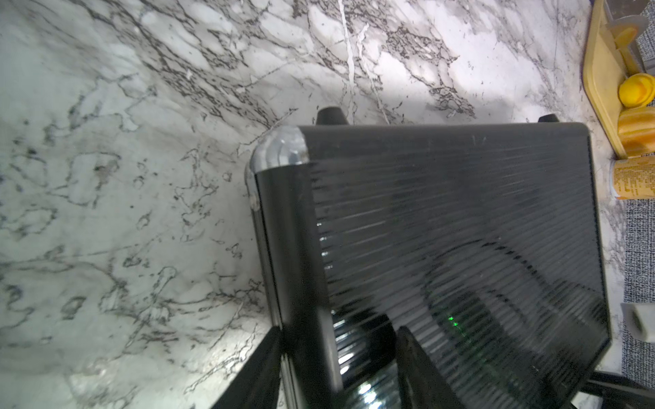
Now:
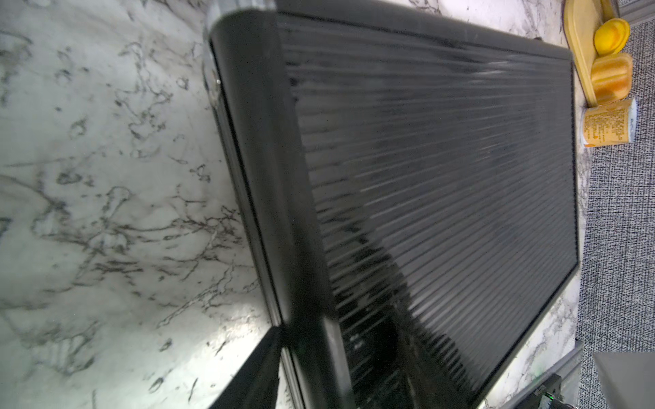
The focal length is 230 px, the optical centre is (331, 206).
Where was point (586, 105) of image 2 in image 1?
[615, 157]
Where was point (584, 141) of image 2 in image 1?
[615, 193]
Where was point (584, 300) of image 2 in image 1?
[630, 367]
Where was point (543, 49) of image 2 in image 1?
[556, 132]
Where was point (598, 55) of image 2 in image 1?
[624, 108]
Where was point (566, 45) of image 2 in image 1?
[587, 104]
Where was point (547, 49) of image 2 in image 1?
[560, 130]
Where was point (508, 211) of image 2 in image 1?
[524, 292]
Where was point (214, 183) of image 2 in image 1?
[244, 259]
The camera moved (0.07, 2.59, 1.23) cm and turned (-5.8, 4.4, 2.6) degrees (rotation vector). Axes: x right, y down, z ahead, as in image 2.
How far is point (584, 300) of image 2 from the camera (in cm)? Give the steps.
Same point in image 1: (630, 367)
Lens distortion: small, but non-square pixels can throw off triangulation
Depth ≈ 54.3 cm
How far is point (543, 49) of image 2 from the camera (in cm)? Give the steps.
Same point in image 1: (556, 132)
Lens distortion: small, but non-square pixels can throw off triangulation
Depth ≈ 16.1 cm
